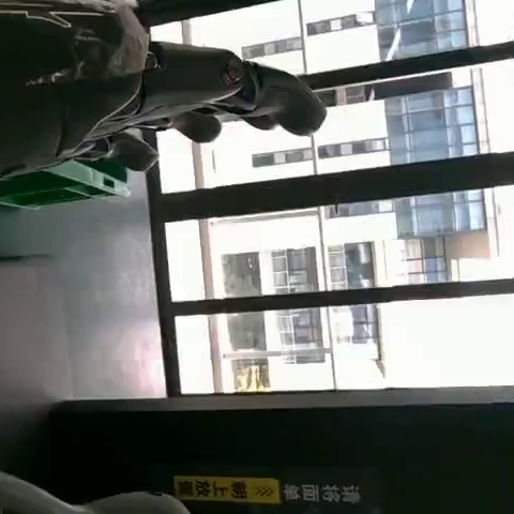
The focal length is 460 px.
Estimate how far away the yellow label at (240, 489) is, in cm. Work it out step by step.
Real size ~ 9.2 cm
Edges: (174, 487), (279, 491)
Apparent size = sqrt((279 - 174)**2 + (491 - 487)**2) = 105 px
Distance = focal length * real size / apparent size = 460 * 9.2 / 105 = 40.3 cm
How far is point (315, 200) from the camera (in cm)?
222.2
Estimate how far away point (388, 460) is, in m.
0.365
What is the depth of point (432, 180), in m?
2.070
